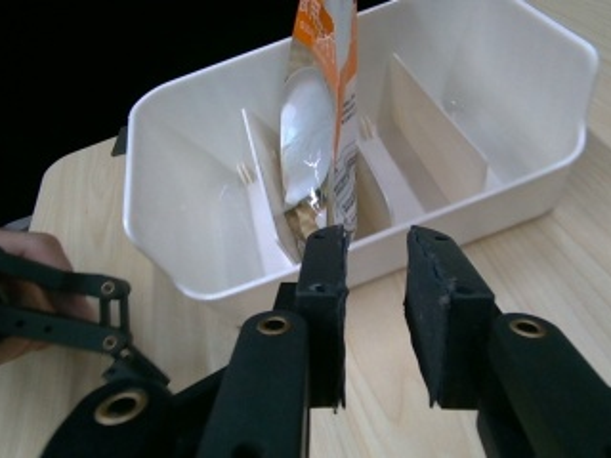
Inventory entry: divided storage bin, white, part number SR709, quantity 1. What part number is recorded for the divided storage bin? The recorded part number is SR709.
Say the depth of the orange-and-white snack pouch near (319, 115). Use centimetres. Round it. I'd estimate 23 cm.
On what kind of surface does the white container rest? A light wood-grain tabletop
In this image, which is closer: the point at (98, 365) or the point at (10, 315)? The closer one is the point at (10, 315).
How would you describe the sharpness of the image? The image is somewhat soft and slightly blurred.
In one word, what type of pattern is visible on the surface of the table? Woodgrain
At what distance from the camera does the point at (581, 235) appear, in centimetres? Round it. Around 22 cm.
